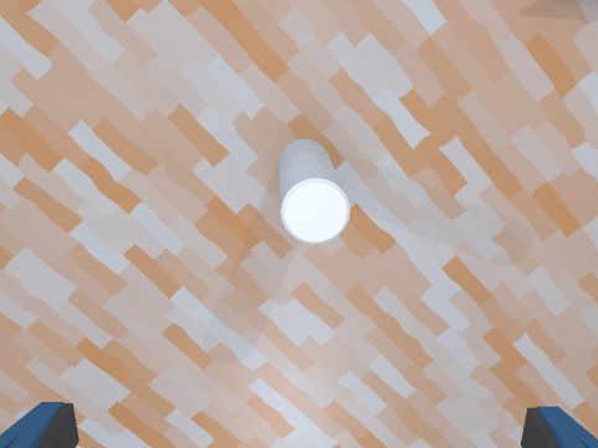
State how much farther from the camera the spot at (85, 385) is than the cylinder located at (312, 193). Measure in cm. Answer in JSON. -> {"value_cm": 12.5}
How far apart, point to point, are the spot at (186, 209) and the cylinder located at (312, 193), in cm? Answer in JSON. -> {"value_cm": 11.3}
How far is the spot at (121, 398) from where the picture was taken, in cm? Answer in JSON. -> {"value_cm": 34.4}
